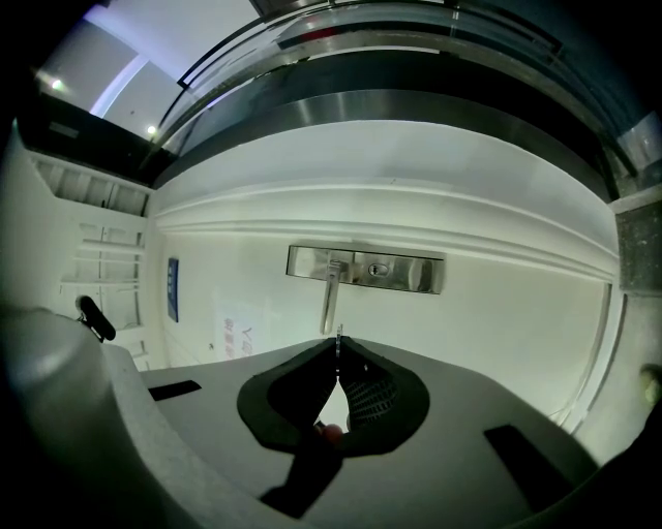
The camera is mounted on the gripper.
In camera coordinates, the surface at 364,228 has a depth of 269 mm.
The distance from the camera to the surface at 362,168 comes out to 277 mm.
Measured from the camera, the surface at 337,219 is 279 mm away.
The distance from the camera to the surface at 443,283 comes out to 252 mm.
